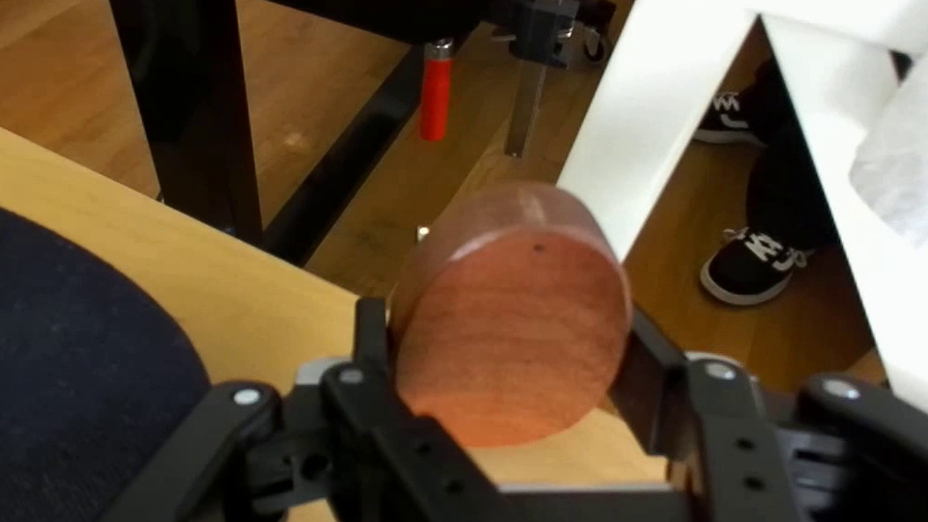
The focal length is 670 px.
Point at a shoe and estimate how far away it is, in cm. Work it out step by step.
Location: (746, 274)
Endpoints: (739, 305), (767, 234)
Span in the image = sqrt((767 - 739)^2 + (305 - 234)^2) = 76 px
Physical span ≈ 14.5 cm
Distance = focal length * physical span / span in the image = 670 * 14.5 / 76 = 127.8 cm
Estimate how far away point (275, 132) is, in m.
1.412
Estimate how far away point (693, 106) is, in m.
0.201
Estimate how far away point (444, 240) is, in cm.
14.6
